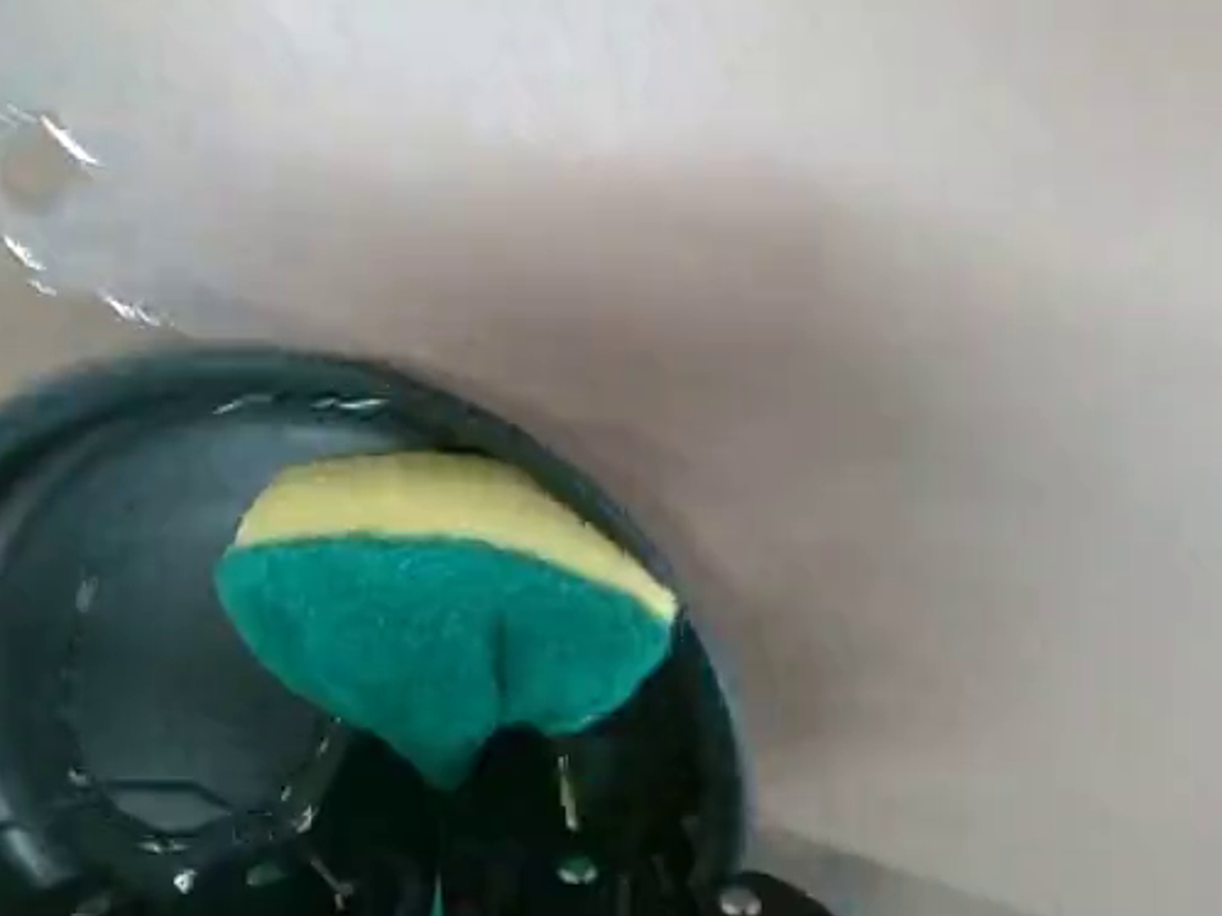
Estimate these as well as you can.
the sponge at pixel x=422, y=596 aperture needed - 61 mm.
